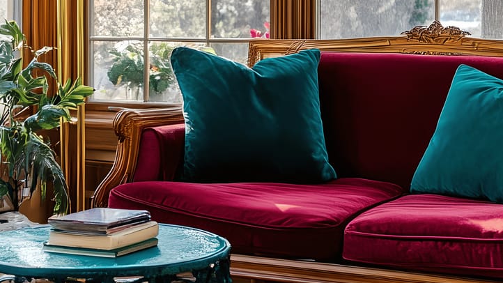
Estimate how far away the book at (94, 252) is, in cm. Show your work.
Edge pixels: (45, 250), (158, 243)
Actual span ≈ 26.7 cm
Span in pixels = √((158 − 45)² + (250 − 243)²) = 113 px
Focal length ≈ 1050 px
Distance = focal length × actual span ÷ span in pixels = 1050 × 26.7 ÷ 113 = 248.1 cm
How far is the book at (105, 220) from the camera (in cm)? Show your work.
Edge pixels: (48, 220), (149, 220)
Actual span ≈ 24.3 cm
Span in pixels = 149 − 48 = 101 px
Distance = focal length × actual span ÷ span in pixels = 1050 × 24.3 ÷ 101 = 252.6 cm
